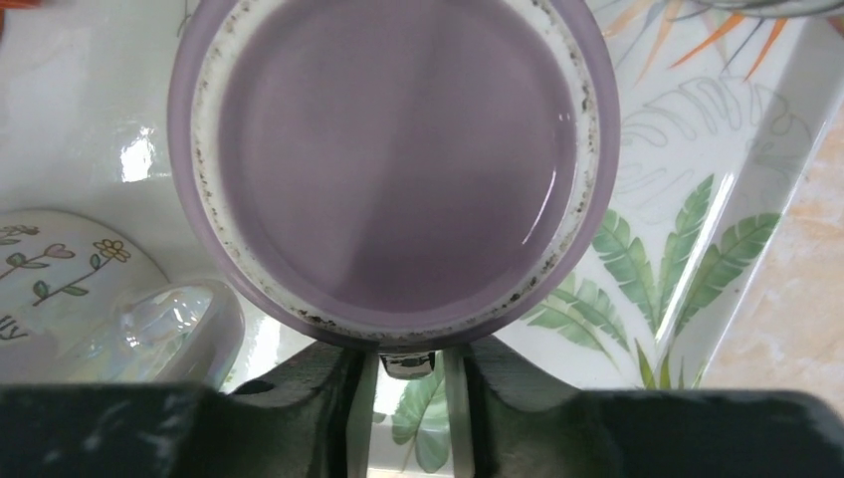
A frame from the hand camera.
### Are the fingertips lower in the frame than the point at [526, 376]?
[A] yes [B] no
B

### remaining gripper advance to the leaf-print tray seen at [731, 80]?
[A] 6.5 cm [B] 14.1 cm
A

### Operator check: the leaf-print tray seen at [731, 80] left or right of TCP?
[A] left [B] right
B

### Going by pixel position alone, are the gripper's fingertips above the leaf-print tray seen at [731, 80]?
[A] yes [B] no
B

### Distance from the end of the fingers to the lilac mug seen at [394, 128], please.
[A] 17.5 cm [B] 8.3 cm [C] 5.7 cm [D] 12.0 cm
B

